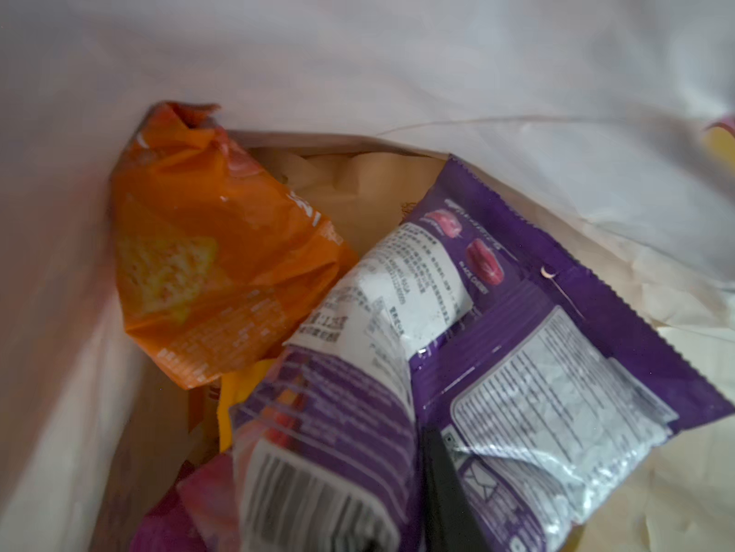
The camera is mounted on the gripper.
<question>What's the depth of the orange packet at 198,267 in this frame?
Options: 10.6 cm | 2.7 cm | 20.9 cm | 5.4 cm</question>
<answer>10.6 cm</answer>
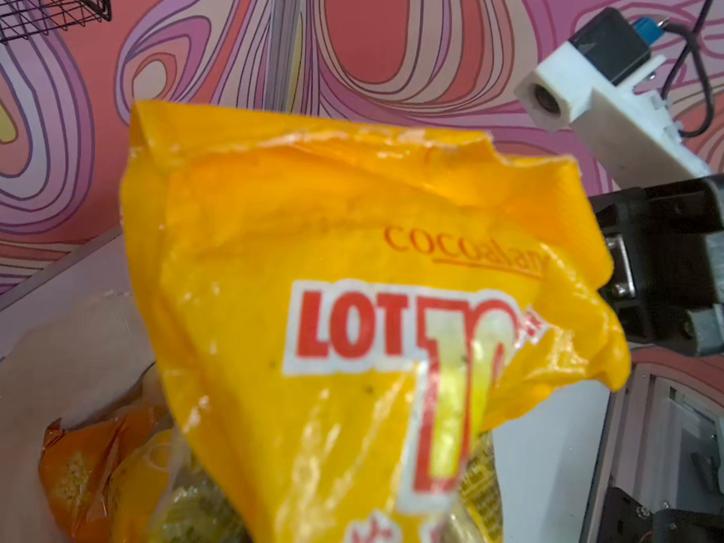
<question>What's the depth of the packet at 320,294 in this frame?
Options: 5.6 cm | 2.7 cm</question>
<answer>5.6 cm</answer>
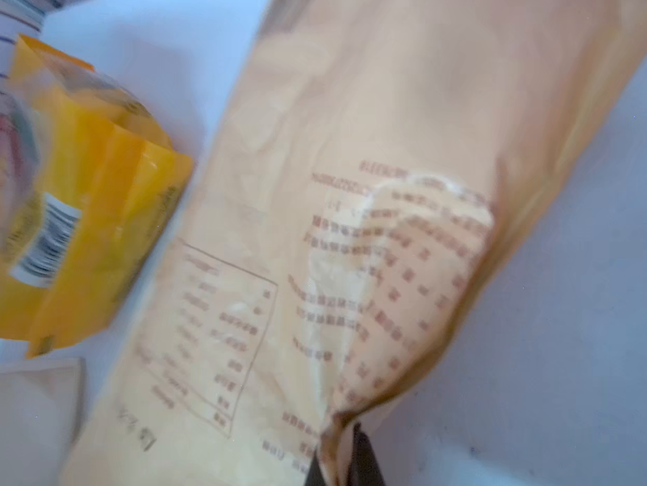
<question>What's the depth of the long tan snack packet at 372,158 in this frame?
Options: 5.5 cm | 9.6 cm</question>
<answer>9.6 cm</answer>
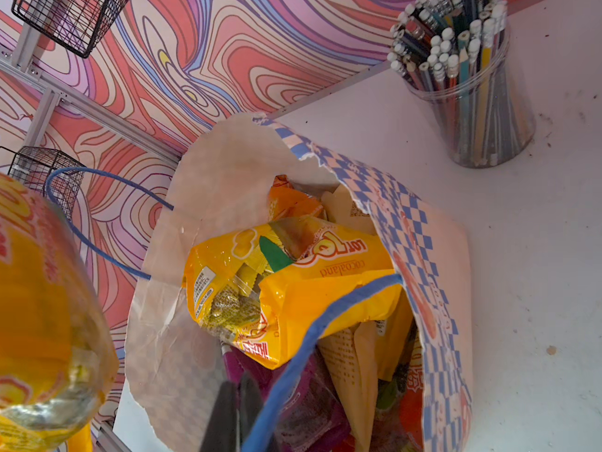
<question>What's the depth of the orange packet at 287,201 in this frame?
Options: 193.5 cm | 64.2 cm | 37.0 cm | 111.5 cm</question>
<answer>37.0 cm</answer>
